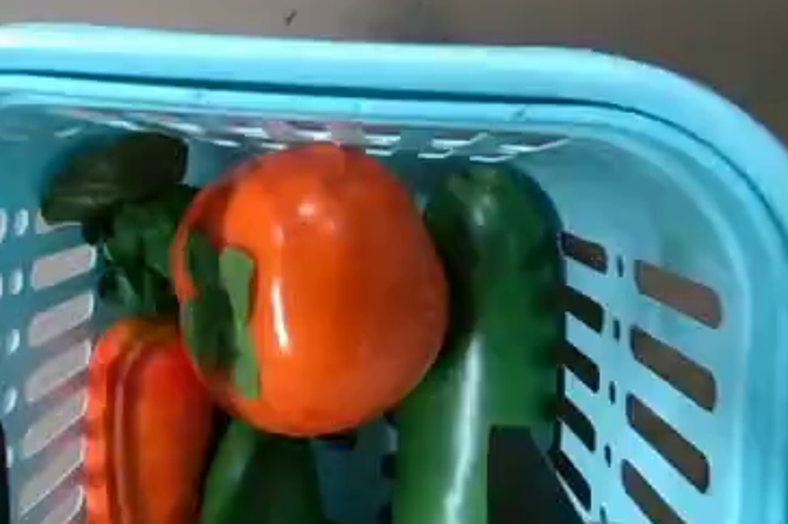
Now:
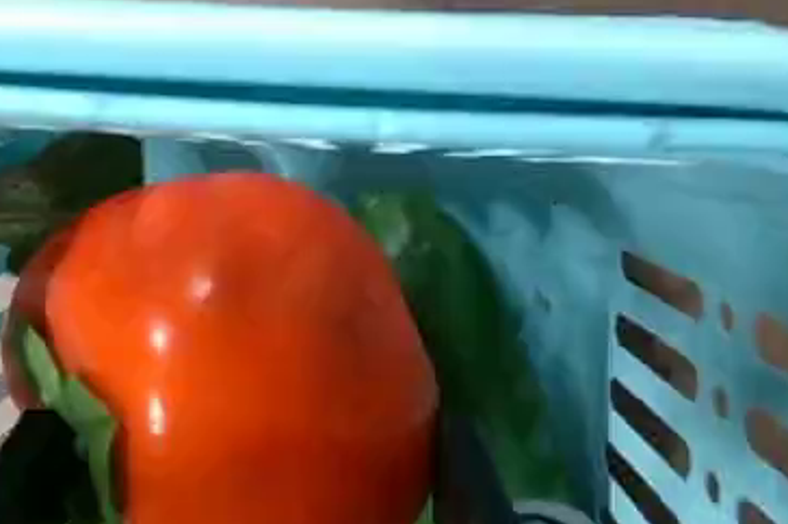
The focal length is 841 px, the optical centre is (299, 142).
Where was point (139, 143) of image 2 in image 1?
[185, 146]
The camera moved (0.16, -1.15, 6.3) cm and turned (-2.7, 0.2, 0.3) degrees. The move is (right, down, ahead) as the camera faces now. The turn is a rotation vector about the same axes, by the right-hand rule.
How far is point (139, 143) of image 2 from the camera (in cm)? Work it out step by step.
In image 1: (185, 146)
Lens distortion: small
Without the rotation = (185, 146) rotated by (2.7, -0.2, -0.3) degrees = (182, 107)
Shift in x = 182 - 139 = 43 px
Pixels from centre = 182 - 299 = -117 px
Depth = (focal length * move right - pixels from centre * move ahead) / shift = (841 * 0.16 - (-117) * 6.3) / 43 = (134.56 - (-737.1)) / 43 = 871.66 / 43 = 20.3 cm
